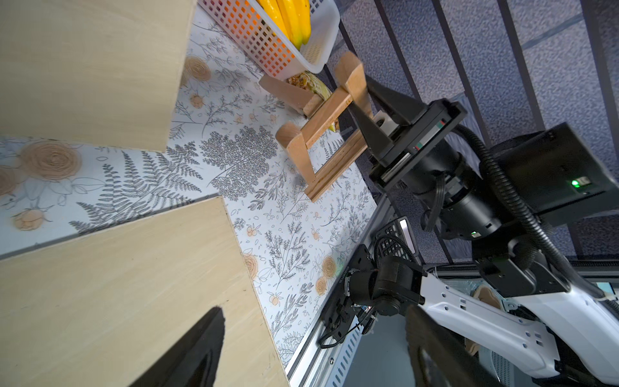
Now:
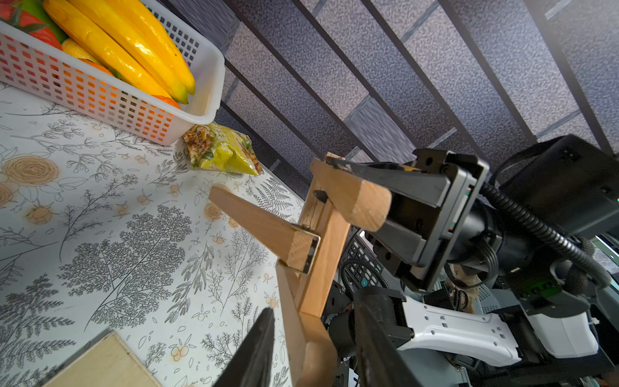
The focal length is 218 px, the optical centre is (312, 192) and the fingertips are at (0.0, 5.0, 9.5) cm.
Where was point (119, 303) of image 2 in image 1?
[226, 181]
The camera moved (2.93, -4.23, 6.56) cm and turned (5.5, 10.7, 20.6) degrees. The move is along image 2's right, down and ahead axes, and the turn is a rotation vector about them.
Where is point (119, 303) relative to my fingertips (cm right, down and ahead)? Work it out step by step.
Same point in image 1: (226, 181)
Lens distortion: small
With the camera's turn undone = (226, 181) rotated by (-5.5, -10.7, -20.6) degrees = (180, 244)
Disparity in x = 180 − 119 = 61 px
Pixels from centre = 180 − 312 = -132 px
Depth = (focal length × move right − pixels from centre × move ahead) ÷ disparity = (218 × 2.93 − (-132) × 6.56) ÷ 61 = (638.74 − (-865.92)) ÷ 61 = 1504.66 ÷ 61 = 24.7 cm
Right of the camera ≈ -22.0 cm
Down from the camera ≈ 11.8 cm
From the fingertips = (right, down, depth) − fingertips = (-22.0, 11.8, 24.7) − (0.0, 5.0, 9.5) = (-22.0, 6.8, 15.2) cm
Between the fingers? no
